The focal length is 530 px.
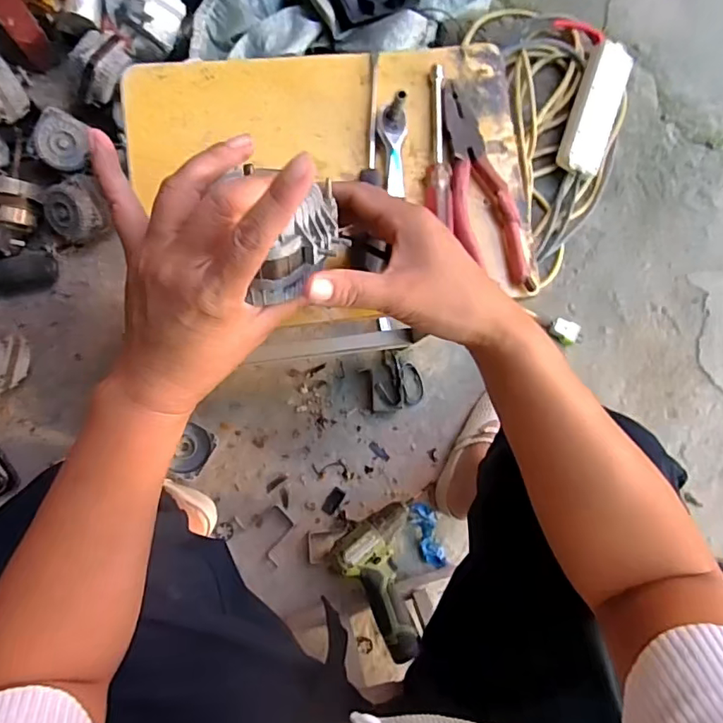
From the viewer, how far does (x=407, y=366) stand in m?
0.888

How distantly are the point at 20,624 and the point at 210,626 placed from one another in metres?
0.148

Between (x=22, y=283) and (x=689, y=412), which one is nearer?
(x=22, y=283)

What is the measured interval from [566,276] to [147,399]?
84.5cm

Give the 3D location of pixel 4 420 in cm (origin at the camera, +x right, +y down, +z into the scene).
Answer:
(-56.2, 9.3, 81.5)

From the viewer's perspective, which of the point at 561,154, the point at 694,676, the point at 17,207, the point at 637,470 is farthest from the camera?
the point at 561,154

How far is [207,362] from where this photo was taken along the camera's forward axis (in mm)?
294

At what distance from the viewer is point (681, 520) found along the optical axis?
336 millimetres

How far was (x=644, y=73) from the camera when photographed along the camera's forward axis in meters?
1.008

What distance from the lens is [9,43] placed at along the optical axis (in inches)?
29.13

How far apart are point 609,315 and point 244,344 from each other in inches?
32.61

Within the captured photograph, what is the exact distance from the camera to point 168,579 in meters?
0.396

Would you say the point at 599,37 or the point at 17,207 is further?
the point at 599,37

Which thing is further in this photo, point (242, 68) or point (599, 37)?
point (599, 37)

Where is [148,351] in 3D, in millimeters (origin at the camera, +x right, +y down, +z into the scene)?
(-116, -5, 284)

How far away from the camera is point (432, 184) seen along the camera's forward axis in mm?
447

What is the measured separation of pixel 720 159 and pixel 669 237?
185mm

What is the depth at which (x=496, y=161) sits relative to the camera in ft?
1.541

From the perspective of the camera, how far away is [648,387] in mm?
946

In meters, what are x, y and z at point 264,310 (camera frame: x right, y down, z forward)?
(-0.058, -0.030, 0.311)

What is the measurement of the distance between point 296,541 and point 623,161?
2.877ft

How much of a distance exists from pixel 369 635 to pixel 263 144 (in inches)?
29.49

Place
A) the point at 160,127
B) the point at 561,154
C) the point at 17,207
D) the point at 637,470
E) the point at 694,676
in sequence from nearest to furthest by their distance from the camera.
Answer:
the point at 694,676 < the point at 637,470 < the point at 160,127 < the point at 17,207 < the point at 561,154
